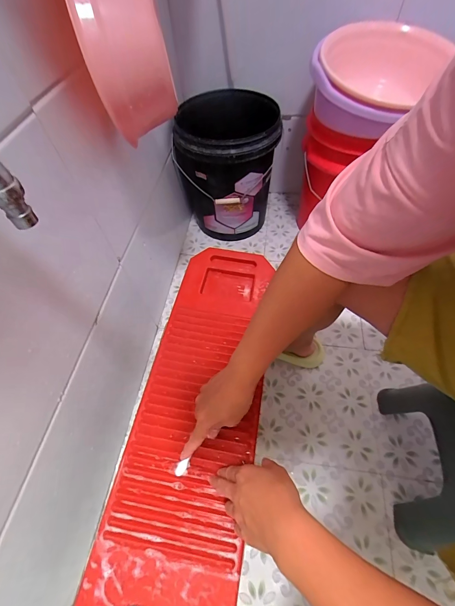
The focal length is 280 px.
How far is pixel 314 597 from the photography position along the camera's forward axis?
0.217m

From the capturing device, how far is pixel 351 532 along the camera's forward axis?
0.583 m

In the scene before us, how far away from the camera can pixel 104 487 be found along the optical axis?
665mm

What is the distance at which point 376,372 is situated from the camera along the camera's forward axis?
2.495ft

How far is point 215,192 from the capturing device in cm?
87.6

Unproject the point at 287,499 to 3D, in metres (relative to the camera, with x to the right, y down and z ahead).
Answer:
(0.059, 0.193, 0.276)

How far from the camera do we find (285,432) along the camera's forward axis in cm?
69.3

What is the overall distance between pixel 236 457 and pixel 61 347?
0.319m

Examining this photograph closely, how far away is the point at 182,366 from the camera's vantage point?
0.500 meters

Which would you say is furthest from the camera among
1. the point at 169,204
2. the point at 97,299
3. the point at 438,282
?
the point at 169,204

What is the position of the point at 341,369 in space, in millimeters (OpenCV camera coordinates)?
(310, 180, 768)

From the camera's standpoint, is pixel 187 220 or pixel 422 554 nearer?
pixel 422 554

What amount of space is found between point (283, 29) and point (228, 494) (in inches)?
42.86

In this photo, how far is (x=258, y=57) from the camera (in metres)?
0.811

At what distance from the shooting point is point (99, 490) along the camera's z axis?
0.656 metres

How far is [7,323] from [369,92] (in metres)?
0.909

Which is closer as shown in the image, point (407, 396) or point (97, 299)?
point (97, 299)

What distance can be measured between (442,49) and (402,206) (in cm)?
82.2

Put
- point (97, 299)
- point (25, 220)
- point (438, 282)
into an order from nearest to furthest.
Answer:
1. point (25, 220)
2. point (438, 282)
3. point (97, 299)

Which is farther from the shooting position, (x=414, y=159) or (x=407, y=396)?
(x=407, y=396)

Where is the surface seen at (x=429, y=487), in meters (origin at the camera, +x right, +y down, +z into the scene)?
(0.439, 0.402, 0.615)

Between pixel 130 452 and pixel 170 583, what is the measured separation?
0.540 feet

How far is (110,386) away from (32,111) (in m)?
0.556
